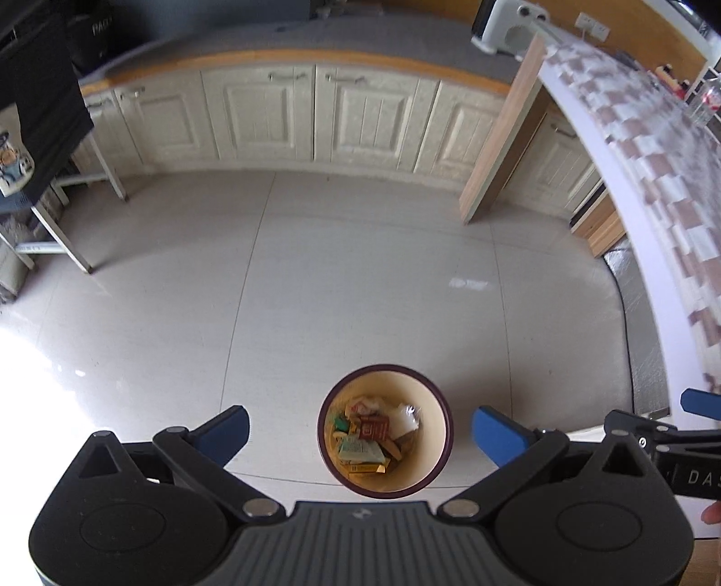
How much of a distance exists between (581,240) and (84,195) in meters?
2.13

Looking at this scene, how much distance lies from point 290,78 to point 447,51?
449 mm

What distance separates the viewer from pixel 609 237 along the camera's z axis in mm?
1075

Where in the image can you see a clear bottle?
[707, 96]

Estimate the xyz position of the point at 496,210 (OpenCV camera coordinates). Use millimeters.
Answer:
(510, -323, 1187)

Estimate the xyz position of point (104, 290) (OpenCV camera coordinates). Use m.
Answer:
(-0.838, -0.034, 0.885)

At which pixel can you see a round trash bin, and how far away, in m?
(441, 435), 0.575 m

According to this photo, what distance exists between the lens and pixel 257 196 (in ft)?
3.62

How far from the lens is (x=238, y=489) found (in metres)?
0.06

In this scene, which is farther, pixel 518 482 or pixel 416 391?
pixel 416 391

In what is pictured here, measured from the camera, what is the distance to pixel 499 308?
983 mm

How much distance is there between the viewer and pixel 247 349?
0.85m

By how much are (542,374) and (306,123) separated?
105.7 cm

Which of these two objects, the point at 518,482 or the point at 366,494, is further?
the point at 366,494

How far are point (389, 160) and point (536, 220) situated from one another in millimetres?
621

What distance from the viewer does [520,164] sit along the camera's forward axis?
1.02 meters

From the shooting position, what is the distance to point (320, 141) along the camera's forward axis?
1.04 meters

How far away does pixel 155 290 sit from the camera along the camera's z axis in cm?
90.5

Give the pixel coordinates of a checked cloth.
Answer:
(657, 149)

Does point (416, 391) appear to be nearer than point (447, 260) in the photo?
Yes

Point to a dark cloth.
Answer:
[39,135]
